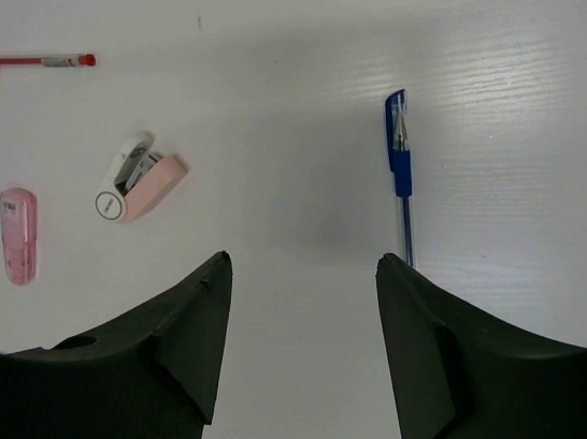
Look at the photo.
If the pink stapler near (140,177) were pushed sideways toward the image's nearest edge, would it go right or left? left
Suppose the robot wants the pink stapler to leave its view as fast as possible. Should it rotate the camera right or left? right
